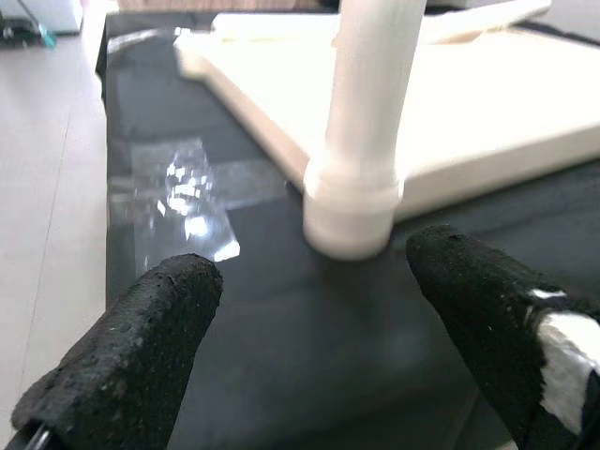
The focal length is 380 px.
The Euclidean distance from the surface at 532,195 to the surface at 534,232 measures 1.9 inches.
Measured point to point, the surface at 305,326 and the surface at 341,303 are 1.0 inches apart.
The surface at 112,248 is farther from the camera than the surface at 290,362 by 1.7 inches.
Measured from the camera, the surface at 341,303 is 8.0 inches away.
